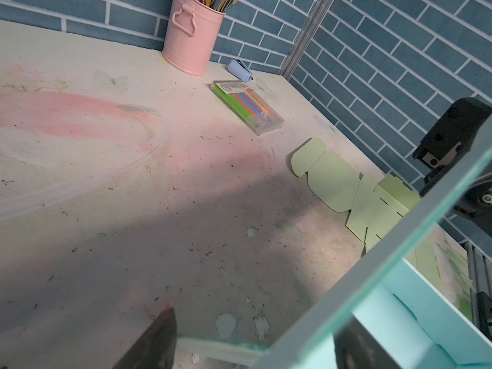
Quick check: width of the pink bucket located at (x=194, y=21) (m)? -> 0.089 metres
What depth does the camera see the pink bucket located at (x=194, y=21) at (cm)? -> 41.0 centimetres
